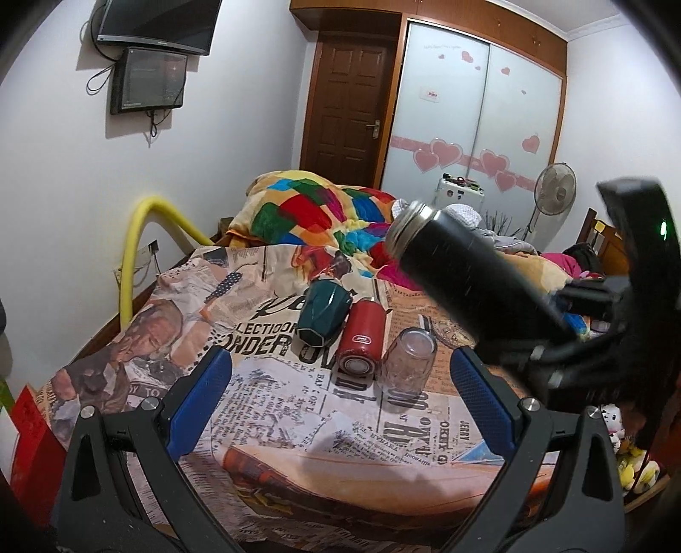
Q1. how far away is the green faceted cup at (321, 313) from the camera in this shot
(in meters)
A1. ~0.370 m

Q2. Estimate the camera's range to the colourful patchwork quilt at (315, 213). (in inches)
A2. ~32.3 in

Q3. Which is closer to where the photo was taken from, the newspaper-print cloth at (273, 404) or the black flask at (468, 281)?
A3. the black flask

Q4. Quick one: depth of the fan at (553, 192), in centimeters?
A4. ~131.3 cm

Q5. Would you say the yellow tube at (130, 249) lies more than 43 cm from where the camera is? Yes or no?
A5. yes

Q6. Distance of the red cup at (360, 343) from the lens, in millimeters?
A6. ~328 mm

